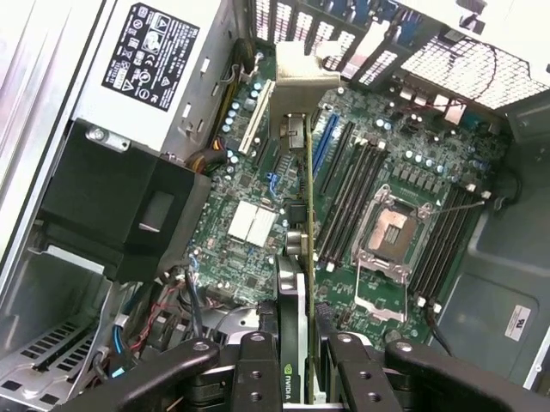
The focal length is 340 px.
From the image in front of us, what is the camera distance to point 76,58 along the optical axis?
23.3 centimetres

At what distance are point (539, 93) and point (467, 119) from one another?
8.8 centimetres

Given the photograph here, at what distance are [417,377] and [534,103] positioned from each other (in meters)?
0.328

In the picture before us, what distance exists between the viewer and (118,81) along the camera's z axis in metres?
0.237

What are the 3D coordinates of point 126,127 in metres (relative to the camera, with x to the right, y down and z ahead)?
(-0.104, -0.059, 0.238)

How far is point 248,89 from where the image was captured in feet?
1.248

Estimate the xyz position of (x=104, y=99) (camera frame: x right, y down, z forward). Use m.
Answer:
(-0.120, -0.078, 0.237)

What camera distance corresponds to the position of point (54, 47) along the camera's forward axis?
0.392m

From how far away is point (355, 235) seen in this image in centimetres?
39.4

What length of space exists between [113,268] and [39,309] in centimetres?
12.6

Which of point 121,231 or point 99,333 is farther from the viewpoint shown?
point 99,333

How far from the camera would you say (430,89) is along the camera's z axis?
36.5cm

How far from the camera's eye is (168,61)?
23.8 centimetres

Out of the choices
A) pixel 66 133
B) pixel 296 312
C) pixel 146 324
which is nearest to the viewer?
pixel 296 312

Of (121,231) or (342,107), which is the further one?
(342,107)

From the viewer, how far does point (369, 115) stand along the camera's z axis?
0.390 metres

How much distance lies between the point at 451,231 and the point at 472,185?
0.058 meters

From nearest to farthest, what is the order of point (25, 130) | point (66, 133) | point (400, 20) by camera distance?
point (66, 133)
point (400, 20)
point (25, 130)

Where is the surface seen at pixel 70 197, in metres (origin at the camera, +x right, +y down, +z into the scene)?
(-0.144, -0.009, 0.238)

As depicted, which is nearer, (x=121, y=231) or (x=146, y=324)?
(x=121, y=231)

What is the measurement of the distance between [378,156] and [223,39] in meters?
0.210

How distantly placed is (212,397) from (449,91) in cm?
37.6

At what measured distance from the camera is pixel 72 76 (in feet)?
0.765
